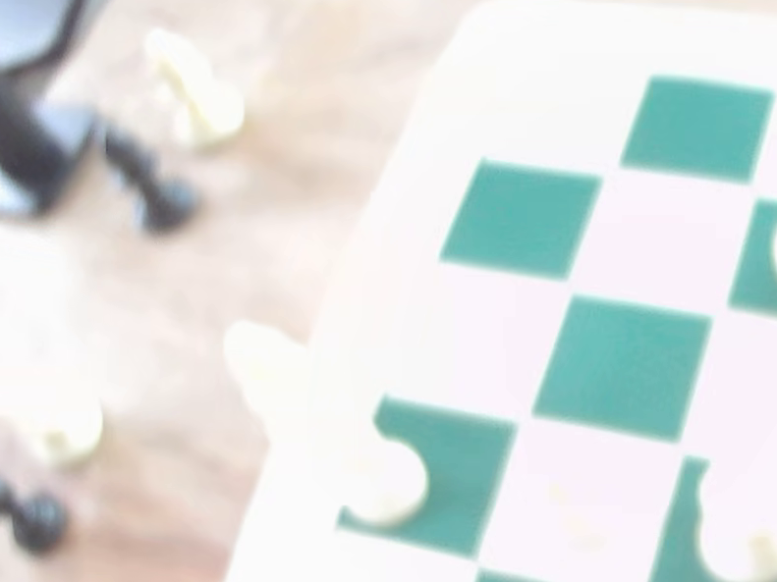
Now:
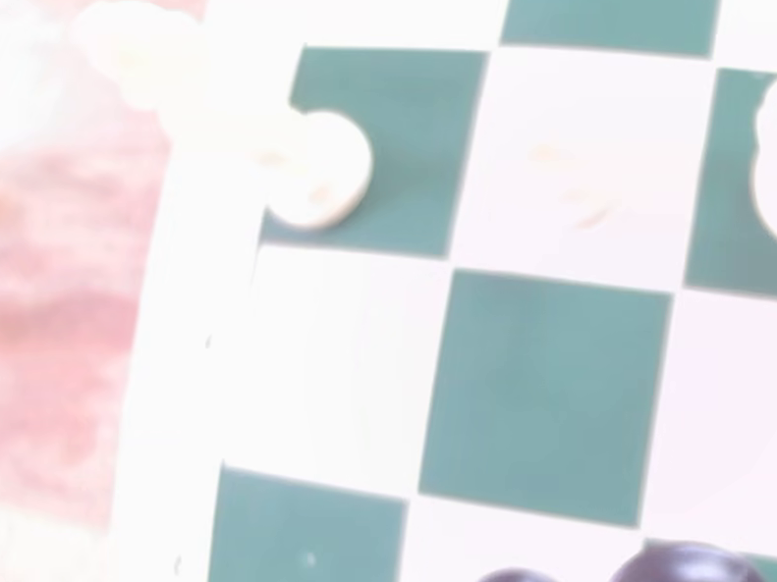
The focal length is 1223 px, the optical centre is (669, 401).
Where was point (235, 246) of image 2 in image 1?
[316, 525]
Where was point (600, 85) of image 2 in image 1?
[602, 453]
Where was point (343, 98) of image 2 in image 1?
[410, 437]
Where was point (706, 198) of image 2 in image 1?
[666, 541]
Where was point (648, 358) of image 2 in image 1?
out of view
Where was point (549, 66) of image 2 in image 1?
[564, 437]
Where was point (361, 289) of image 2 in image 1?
[410, 571]
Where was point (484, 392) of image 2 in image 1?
out of view
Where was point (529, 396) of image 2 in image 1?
out of view
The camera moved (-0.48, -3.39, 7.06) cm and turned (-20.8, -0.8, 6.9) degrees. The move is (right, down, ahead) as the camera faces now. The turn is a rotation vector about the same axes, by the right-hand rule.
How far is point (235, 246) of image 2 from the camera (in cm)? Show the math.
Match in image 1: (316, 525)
Lens distortion: too large to triangulate
Depth by eye ≈ 19.8 cm
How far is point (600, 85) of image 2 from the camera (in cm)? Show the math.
Match in image 1: (602, 453)
Lens distortion: too large to triangulate
Depth by eye ≈ 19.0 cm
